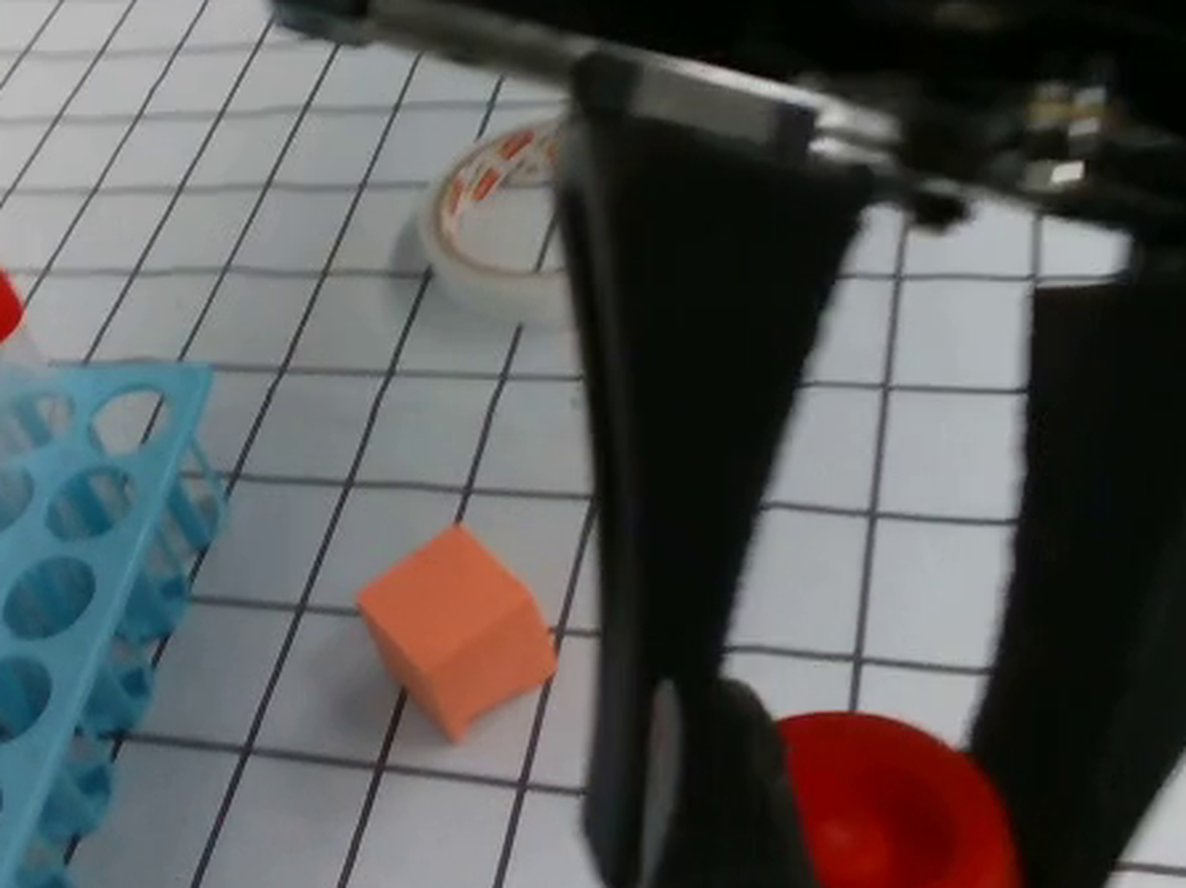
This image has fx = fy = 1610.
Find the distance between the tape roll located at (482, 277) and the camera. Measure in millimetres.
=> 538 millimetres.
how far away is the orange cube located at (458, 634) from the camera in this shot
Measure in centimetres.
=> I'd estimate 41 centimetres.
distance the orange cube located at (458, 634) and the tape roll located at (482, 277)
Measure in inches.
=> My estimate is 6 inches.
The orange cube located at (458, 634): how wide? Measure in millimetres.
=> That'd be about 43 millimetres.
